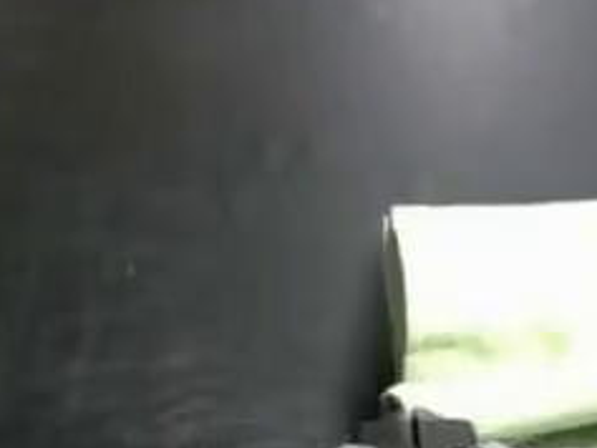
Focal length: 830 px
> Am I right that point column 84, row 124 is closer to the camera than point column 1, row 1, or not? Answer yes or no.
yes
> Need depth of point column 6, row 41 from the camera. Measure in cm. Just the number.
46.4
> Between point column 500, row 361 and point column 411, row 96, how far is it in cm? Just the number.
17.7
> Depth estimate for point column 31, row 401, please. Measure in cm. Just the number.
27.5
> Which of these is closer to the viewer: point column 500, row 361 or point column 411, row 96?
point column 500, row 361
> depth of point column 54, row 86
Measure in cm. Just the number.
42.4
